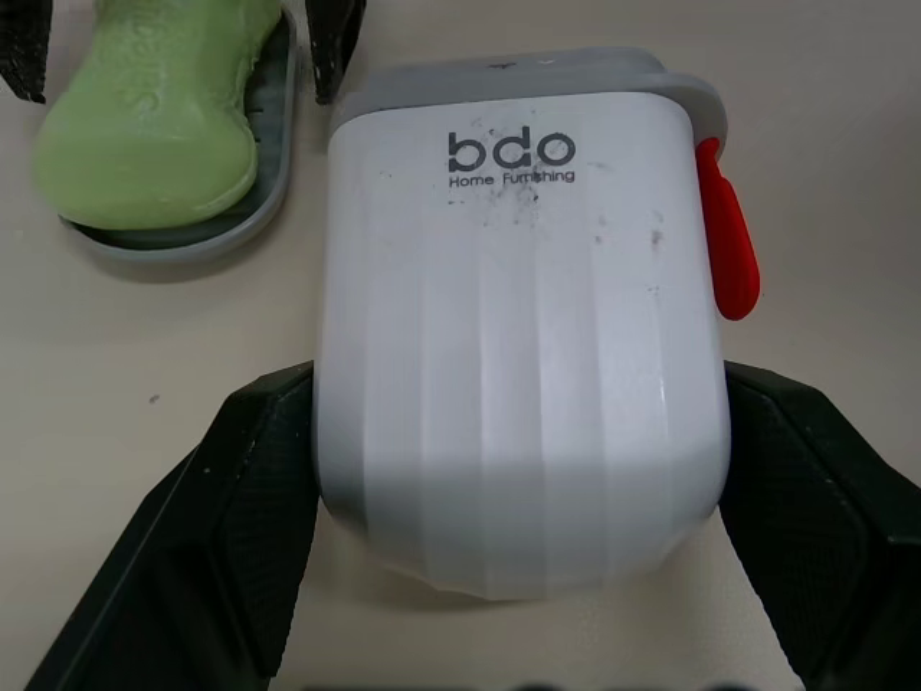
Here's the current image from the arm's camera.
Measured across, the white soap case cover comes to 57 mm.
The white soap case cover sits 73 mm from the camera.
